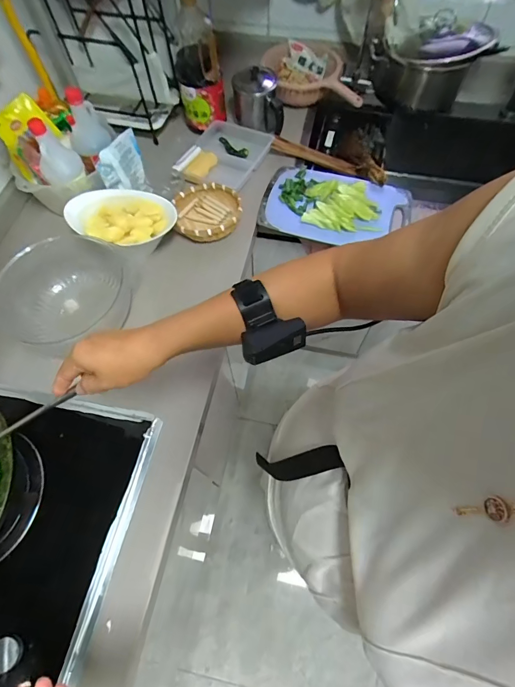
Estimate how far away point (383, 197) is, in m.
0.84
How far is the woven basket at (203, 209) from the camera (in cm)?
84.7
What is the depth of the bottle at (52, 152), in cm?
74.5
